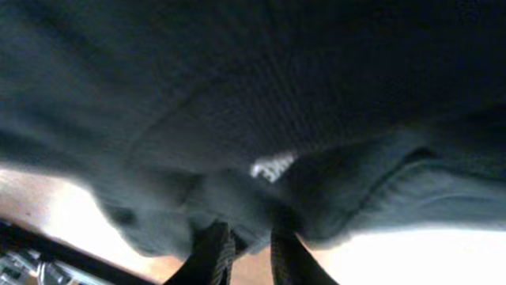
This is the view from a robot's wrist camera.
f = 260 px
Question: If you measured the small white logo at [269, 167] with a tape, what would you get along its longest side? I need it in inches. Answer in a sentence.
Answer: The maximum extent of the small white logo at [269, 167] is roughly 0.8 inches.

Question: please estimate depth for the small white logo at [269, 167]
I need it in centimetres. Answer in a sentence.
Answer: Looking through the camera, the small white logo at [269, 167] is about 11.9 centimetres away.

